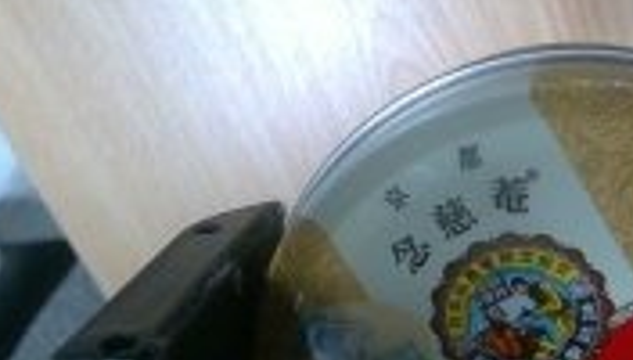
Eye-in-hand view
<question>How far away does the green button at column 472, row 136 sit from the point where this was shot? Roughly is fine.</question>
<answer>not visible</answer>
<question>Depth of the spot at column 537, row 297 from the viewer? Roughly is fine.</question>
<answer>0.07 m</answer>
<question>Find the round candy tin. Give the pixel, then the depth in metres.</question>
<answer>column 588, row 336, 0.07 m</answer>
